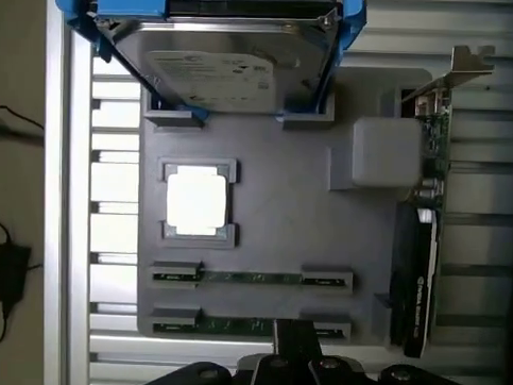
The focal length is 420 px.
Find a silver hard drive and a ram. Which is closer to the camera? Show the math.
Silver hard drive: pixel (208, 59), depth ≈ 19.6 cm
Ram: pixel (252, 277), depth ≈ 31.4 cm
Comparison: 19.6 < 31.4
Answer: silver hard drive
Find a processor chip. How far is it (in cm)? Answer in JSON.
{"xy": [198, 200], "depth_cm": 29.9}
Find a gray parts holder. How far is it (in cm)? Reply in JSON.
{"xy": [283, 210], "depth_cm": 31.1}
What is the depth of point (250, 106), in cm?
28.2
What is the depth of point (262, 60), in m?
0.195
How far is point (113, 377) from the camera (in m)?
0.333
